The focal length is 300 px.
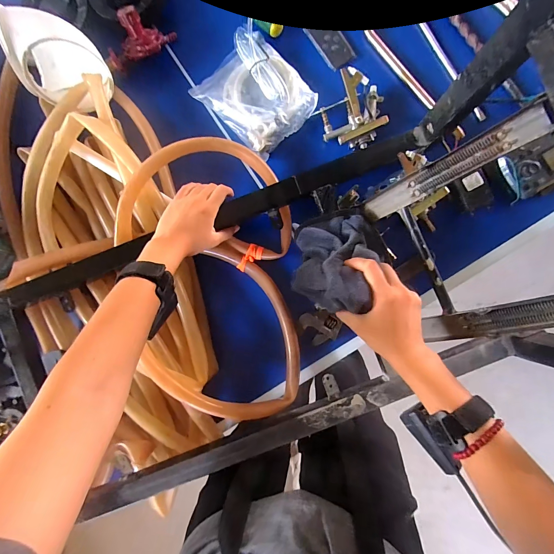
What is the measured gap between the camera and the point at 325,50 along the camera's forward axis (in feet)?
1.606

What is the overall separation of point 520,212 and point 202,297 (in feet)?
1.675

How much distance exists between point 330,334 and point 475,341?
0.675 feet

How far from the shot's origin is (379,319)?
0.337 metres

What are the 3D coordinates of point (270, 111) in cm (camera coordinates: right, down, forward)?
(-1.0, -25.7, 47.1)

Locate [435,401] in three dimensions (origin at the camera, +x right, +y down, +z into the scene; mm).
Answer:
(160, 125, 305)

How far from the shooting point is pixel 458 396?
30.5 centimetres

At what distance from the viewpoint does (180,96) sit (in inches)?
21.31

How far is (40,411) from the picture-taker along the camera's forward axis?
0.200 m

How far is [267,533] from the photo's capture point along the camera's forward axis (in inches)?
12.73

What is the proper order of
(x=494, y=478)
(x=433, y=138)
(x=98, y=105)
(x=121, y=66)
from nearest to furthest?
(x=494, y=478) → (x=433, y=138) → (x=98, y=105) → (x=121, y=66)

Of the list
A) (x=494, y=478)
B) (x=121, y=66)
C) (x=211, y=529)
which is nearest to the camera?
(x=494, y=478)

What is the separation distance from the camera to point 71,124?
44.3 cm

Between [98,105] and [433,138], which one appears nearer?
[433,138]

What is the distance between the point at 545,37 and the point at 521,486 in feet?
1.183

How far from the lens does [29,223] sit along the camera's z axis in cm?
47.0

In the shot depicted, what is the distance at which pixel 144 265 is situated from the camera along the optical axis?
329 mm

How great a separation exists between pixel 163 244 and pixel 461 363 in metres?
0.435

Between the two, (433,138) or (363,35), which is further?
(363,35)

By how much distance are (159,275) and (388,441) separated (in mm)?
477

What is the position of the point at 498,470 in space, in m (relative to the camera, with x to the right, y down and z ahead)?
(0.194, 0.170, 0.265)

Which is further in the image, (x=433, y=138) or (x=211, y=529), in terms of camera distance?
(x=433, y=138)

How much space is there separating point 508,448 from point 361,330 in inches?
6.42
